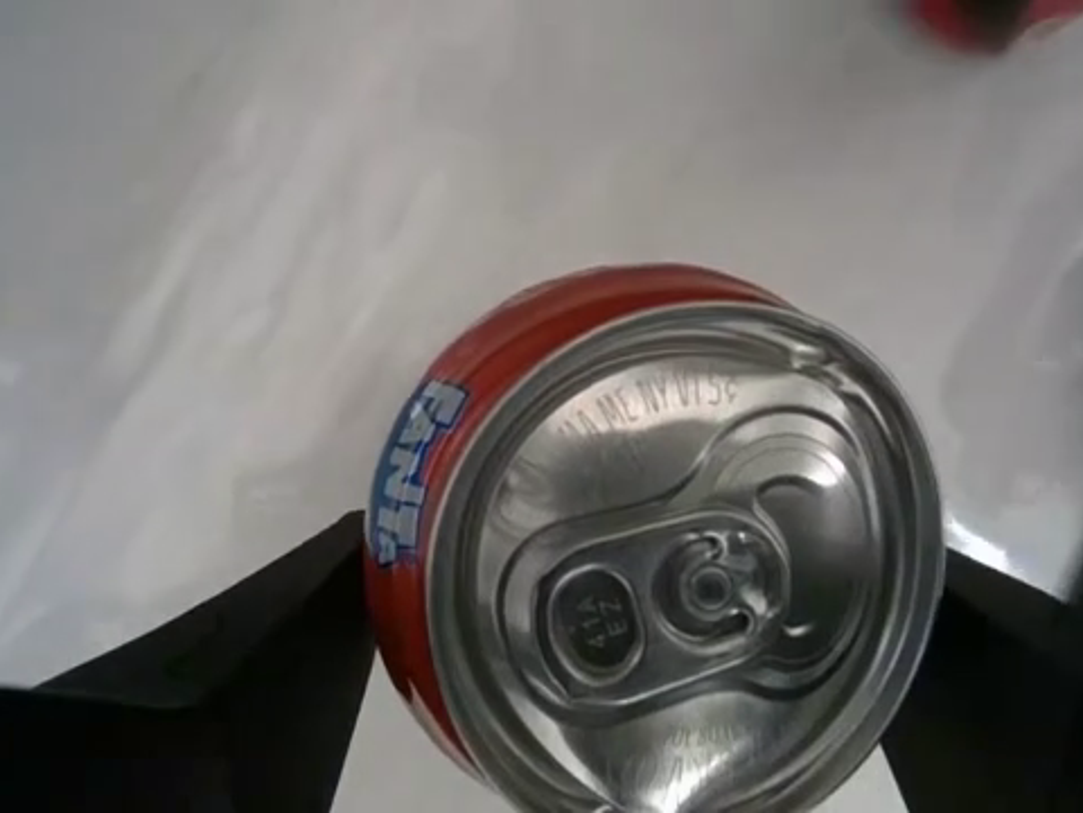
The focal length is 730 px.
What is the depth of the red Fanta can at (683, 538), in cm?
7.6
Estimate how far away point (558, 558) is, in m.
0.07
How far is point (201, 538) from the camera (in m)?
0.19
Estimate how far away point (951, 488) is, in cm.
22.1
